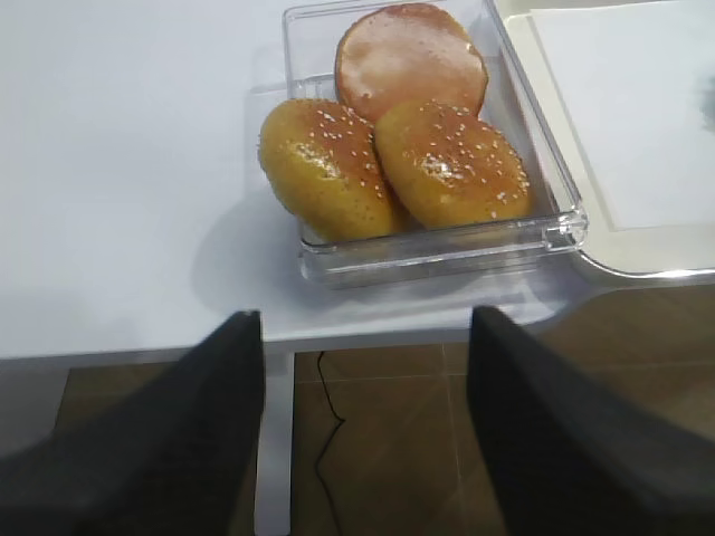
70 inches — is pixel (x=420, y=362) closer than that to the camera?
yes
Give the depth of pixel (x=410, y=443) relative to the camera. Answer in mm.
985 millimetres
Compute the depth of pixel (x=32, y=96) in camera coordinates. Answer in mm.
405 millimetres
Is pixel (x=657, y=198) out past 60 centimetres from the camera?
no
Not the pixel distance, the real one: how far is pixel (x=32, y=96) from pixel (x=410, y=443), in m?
0.816 metres
